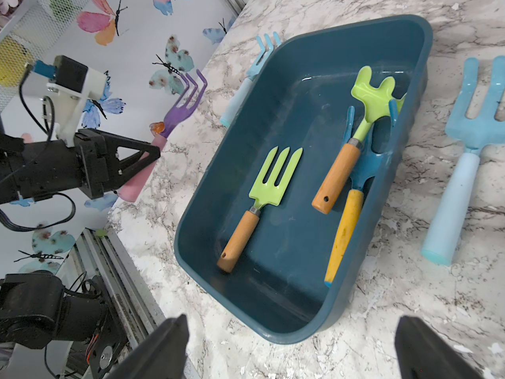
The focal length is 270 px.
### From the camera's view, is the claim 'the green fork at pixel column 267, row 194 is not left of the light blue plastic fork at pixel column 481, row 131' mistaken?
Yes

### If you're looking at the light blue plastic fork at pixel column 481, row 131 in the image and want to look at the green fork at pixel column 267, row 194 next, which way do you shift your gaze, left or right?
Left

### If you read the image row by row starting at the bottom edge, which of the green fork at pixel column 267, row 194 or the light blue plastic fork at pixel column 481, row 131 comes up first?
The green fork

